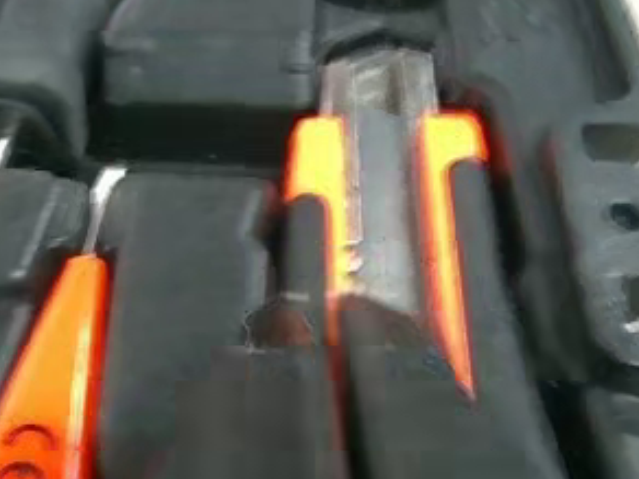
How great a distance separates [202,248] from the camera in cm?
11.1

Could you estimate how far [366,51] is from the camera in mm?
149

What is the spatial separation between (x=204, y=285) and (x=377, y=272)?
21 mm

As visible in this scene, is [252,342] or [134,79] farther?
[134,79]

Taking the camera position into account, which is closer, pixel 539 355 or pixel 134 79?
pixel 539 355

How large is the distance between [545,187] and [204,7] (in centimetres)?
6.6

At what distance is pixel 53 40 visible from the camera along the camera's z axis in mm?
139

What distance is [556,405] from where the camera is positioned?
10.6 cm

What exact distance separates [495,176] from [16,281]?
2.62 inches

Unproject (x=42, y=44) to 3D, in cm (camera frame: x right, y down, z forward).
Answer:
(-4.5, -3.1, 13.7)

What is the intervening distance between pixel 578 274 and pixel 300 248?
0.111 feet

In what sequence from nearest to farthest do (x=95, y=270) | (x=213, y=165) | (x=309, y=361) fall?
(x=309, y=361) → (x=95, y=270) → (x=213, y=165)

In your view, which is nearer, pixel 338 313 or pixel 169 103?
pixel 338 313

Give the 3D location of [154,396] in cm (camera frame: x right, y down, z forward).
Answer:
(-1.8, 1.8, 9.5)

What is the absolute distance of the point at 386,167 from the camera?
0.121m

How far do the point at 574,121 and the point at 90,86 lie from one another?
0.246ft

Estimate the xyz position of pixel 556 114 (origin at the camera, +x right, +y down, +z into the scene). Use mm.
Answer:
(35, -18, 131)

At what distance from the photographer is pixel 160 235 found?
0.112 metres

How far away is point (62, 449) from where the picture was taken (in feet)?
0.296

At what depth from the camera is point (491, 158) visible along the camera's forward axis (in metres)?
0.126

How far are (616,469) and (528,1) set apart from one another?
84mm

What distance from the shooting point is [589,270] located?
107 millimetres

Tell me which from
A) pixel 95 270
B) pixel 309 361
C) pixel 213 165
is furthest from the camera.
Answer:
pixel 213 165
